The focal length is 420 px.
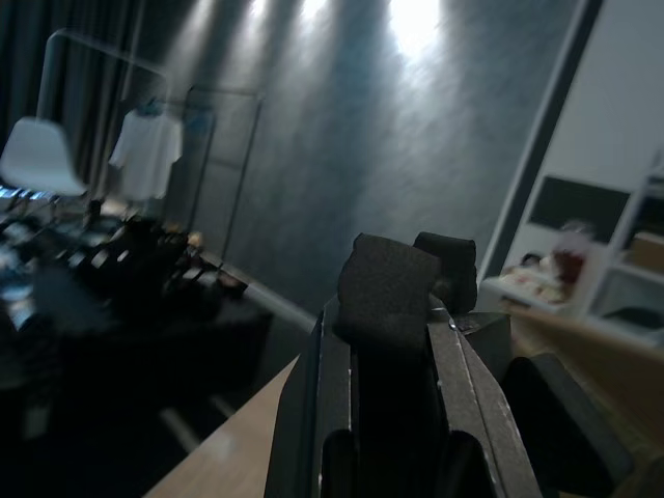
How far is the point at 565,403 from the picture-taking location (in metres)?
0.109

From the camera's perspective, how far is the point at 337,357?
0.245 ft

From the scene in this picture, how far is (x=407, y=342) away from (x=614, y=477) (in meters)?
0.068

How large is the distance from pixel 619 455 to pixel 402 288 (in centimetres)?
7.1

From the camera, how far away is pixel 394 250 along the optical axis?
97mm

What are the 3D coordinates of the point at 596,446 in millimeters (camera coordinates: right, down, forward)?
(63, 49, 102)

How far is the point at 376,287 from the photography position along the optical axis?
0.088 metres

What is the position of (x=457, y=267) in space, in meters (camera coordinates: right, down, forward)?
(0.038, 0.007, 0.131)

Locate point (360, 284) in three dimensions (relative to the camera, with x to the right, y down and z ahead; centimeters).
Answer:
(0.5, 0.8, 8.8)

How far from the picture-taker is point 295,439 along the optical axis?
67mm

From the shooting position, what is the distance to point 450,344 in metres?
0.078

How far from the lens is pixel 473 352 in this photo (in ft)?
0.254

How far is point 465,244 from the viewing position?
139mm

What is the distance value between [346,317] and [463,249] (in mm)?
69

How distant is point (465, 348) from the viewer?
0.078m
